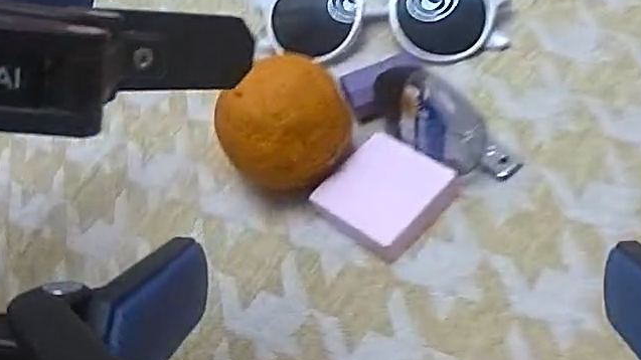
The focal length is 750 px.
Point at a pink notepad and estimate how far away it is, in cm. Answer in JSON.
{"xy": [387, 191], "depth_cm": 28.3}
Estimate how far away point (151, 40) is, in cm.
17.0
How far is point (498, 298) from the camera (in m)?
0.257
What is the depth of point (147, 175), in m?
0.327
